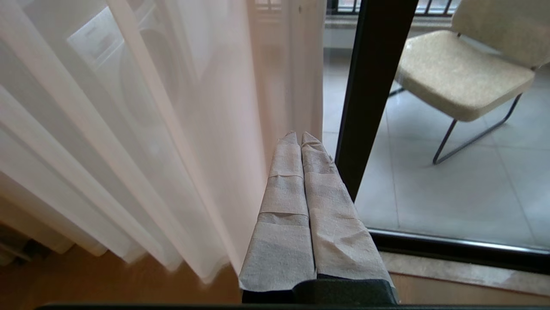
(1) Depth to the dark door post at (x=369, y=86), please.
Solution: About 0.55 metres.
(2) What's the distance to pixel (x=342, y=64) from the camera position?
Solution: About 1.71 metres.
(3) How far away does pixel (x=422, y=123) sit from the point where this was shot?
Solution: About 1.44 metres.
